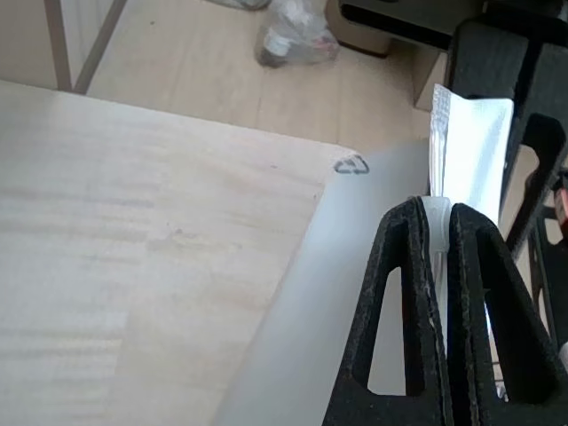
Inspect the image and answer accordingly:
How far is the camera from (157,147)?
1.073ft

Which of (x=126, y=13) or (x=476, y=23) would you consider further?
(x=126, y=13)

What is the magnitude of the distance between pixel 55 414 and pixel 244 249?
0.108m

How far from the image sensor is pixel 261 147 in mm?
338

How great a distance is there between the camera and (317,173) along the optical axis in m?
0.334

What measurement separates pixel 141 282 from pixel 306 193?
3.89 inches

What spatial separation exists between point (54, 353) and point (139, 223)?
0.072 meters

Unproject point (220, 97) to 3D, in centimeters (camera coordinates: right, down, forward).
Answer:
(-13.6, -26.2, 136.2)

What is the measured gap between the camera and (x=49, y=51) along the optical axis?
0.323m

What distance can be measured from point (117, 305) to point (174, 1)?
1.386 metres

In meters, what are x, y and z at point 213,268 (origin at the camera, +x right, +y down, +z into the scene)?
(-0.033, 0.027, 0.289)

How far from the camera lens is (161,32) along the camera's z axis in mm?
1455

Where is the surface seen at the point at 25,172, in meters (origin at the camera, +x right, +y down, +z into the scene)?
(-0.123, -0.019, 0.307)

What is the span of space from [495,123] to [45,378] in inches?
8.28

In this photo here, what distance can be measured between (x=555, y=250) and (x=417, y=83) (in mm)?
1013

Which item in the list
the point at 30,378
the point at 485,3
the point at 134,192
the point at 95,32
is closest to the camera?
the point at 485,3

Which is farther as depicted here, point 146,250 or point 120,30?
point 120,30

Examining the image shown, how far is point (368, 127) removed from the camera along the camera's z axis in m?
1.387

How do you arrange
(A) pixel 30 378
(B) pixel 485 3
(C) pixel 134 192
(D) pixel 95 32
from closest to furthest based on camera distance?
(B) pixel 485 3, (A) pixel 30 378, (C) pixel 134 192, (D) pixel 95 32

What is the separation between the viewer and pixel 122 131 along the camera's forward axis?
329mm

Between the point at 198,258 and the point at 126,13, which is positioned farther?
the point at 126,13

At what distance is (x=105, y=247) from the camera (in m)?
0.291

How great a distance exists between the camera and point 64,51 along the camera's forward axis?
328 mm
